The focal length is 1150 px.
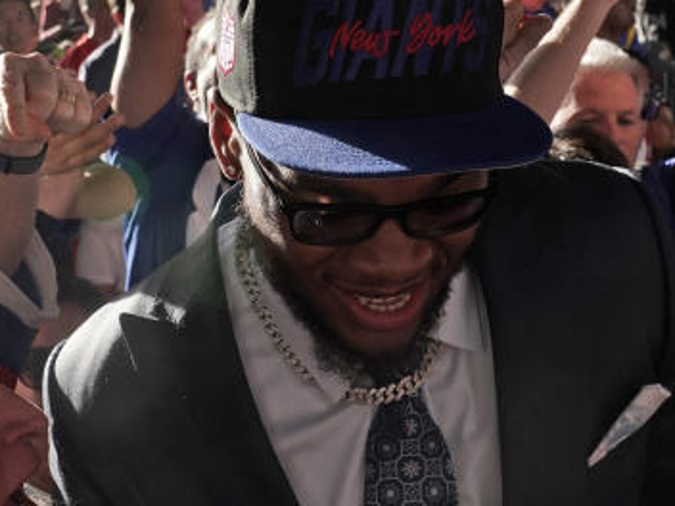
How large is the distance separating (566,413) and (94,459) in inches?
25.2

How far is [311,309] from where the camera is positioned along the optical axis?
1561 millimetres

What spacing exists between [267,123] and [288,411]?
416mm

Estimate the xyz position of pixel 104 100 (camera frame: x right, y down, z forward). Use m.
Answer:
(-0.42, -0.27, 2.15)

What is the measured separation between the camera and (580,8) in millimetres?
2800

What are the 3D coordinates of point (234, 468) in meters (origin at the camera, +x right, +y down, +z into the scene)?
(-0.13, 0.28, 1.50)

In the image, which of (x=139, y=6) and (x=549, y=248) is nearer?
(x=549, y=248)

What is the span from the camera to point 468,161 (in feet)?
4.39

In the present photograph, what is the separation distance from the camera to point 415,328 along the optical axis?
1562 millimetres

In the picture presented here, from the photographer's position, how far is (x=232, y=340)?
156 centimetres

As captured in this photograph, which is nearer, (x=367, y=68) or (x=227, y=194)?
(x=367, y=68)

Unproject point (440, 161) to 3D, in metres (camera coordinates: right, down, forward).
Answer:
(0.12, -0.10, 1.33)

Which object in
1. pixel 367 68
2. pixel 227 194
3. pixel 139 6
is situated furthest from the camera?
pixel 139 6

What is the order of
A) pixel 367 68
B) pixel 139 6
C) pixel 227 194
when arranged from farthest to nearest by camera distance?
1. pixel 139 6
2. pixel 227 194
3. pixel 367 68

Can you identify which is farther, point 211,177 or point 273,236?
point 211,177

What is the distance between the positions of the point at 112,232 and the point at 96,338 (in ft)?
7.46

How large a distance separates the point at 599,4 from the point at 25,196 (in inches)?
58.8

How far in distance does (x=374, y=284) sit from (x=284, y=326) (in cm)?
20

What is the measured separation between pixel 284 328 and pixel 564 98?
1519 millimetres

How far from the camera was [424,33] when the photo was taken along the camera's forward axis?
1.38 metres

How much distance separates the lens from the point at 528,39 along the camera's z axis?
350 cm

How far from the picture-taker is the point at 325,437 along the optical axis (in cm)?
159

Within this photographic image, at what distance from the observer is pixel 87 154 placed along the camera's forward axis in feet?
6.57
